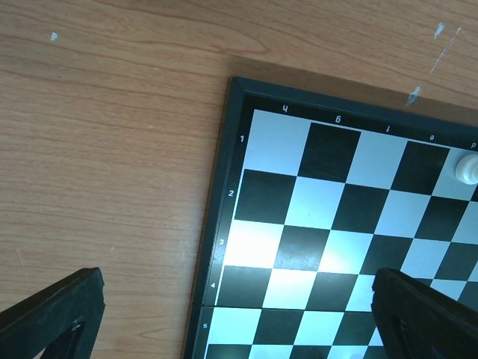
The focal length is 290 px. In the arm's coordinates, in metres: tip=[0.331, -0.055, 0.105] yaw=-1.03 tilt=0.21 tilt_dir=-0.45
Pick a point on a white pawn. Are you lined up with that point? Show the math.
White pawn: at (467, 168)
Where the gripper would land: (214, 199)
Gap right in the picture ≈ 0.156 m
Gap up in the picture ≈ 0.013 m
Picture right, in the arm's axes = (cos(yaw), sin(yaw)) = (cos(-1.03), sin(-1.03)) = (0.515, -0.857)
Picture up, in the arm's axes = (-sin(yaw), cos(yaw)) = (0.857, 0.515)
Move = gap right × picture right + gap up × picture up = 0.156 × (0.515, -0.857) + 0.013 × (0.857, 0.515) = (0.091, -0.127) m
Target = tip + move = (0.331, -0.055) + (0.091, -0.127) = (0.422, -0.182) m
Length of the move = √(0.091² + (-0.127)²) = 0.156 m
Lined up (within 0.02 m)? 0.156 ≥ 0.02, so no
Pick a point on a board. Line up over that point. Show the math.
Board: at (336, 190)
Where the gripper would land: (214, 199)
Gap right in the picture ≈ 0.074 m
Gap up in the picture ≈ 0.002 m
Picture right, in the arm's axes = (cos(yaw), sin(yaw)) = (cos(-1.03), sin(-1.03)) = (0.515, -0.857)
Picture up, in the arm's axes = (-sin(yaw), cos(yaw)) = (0.857, 0.515)
Move = gap right × picture right + gap up × picture up = 0.074 × (0.515, -0.857) + 0.002 × (0.857, 0.515) = (0.040, -0.062) m
Target = tip + move = (0.331, -0.055) + (0.040, -0.062) = (0.371, -0.117) m
Length of the move = √(0.040² + (-0.062)²) = 0.074 m
Lined up already (within 0.02 m)? 0.074 ≥ 0.02, so no
